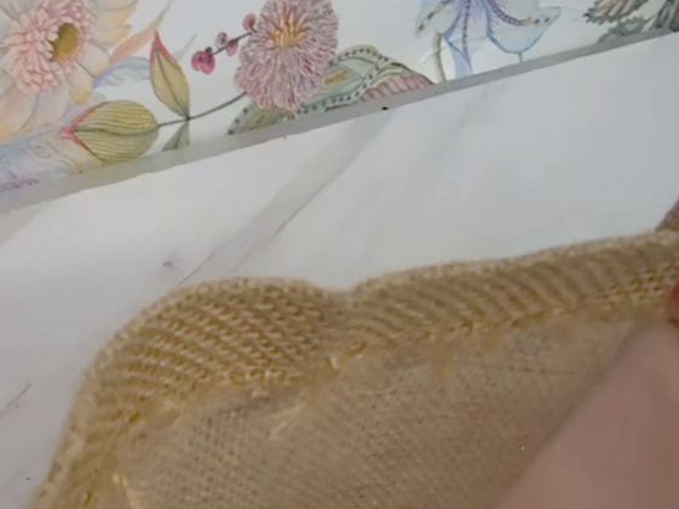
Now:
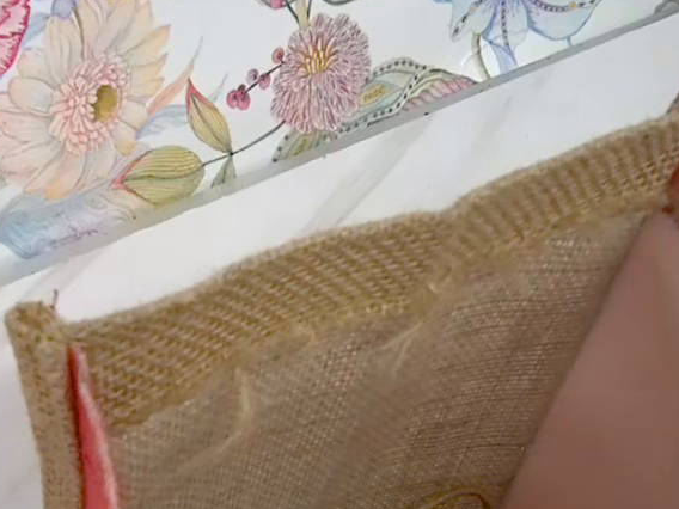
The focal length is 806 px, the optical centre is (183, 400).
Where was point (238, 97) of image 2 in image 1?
[203, 59]
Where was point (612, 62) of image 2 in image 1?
[560, 88]
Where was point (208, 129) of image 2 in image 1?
[168, 89]
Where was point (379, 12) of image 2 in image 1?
out of view
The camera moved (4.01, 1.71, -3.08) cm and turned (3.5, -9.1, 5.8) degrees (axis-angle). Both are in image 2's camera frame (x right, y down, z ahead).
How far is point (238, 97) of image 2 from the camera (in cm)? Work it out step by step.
Same point in image 1: (203, 59)
Lens distortion: small, but non-square pixels can throw off triangulation
Estimated depth ≈ 57.1 cm
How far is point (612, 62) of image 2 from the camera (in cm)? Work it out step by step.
Same point in image 1: (560, 88)
Lens distortion: small, but non-square pixels can throw off triangulation
Estimated depth ≈ 64.3 cm
